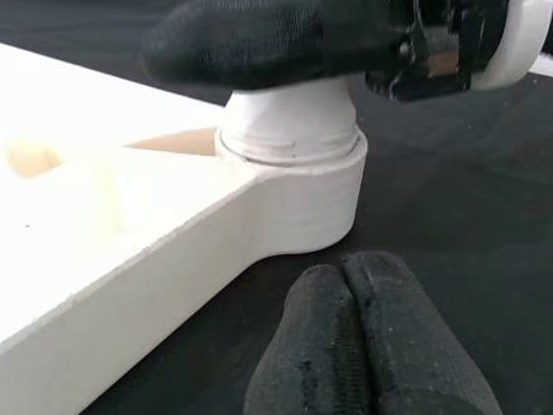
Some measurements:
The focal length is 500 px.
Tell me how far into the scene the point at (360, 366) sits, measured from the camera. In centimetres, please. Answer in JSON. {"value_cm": 6.5}
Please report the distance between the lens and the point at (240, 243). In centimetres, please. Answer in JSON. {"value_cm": 19.4}
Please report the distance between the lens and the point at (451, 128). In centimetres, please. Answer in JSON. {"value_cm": 35.2}
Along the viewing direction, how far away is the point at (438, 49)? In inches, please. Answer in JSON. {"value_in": 5.5}
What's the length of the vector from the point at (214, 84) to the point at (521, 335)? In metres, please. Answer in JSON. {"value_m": 0.150}
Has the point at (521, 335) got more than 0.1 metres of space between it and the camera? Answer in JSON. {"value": true}
